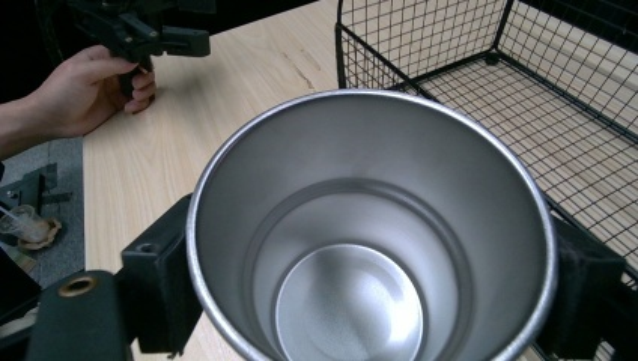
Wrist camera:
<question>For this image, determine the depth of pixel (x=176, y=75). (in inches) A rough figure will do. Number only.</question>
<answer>17</answer>
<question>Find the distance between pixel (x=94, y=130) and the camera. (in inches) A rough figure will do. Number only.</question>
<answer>15</answer>
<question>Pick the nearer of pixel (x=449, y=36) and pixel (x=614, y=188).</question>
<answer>pixel (x=614, y=188)</answer>
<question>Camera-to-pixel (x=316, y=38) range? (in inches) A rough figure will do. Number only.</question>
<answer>18</answer>
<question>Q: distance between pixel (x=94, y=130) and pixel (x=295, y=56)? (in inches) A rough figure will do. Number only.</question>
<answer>10</answer>
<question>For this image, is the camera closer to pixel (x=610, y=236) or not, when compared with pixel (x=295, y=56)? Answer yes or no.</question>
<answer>Yes.</answer>
